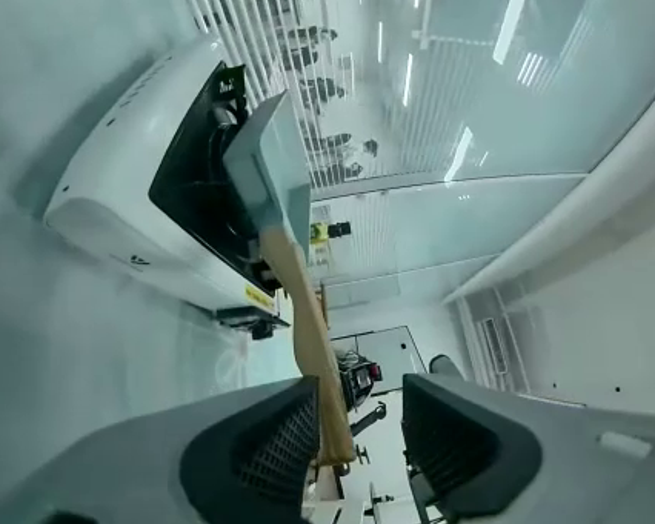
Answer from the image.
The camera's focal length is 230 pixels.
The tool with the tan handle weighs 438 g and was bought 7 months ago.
Estimate depth: the surface at (438, 235). I need it in mm. Answer in JSON.
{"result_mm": 1263}
Who's farther from the camera here, the surface at (543, 326) or the surface at (199, 119)? Answer in JSON.
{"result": "surface at (543, 326)"}
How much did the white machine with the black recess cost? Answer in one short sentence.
I can't tell its price from the photo.
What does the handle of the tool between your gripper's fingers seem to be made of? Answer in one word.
Wood
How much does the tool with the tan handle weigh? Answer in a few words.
438 g
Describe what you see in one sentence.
A gripper with dark fingertips holds a tan-handled tool with a flat grey end near a white machine with a black recess, in a bright room with glass panels and people in the background.
What distance is the spot seen at (263, 175) from the camera at? I need it in mm. Answer in JSON.
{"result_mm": 161}
I'd like to know the distance between the surface at (555, 297) and the spot seen at (263, 175). I need it in mm. Answer in JSON.
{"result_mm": 3176}
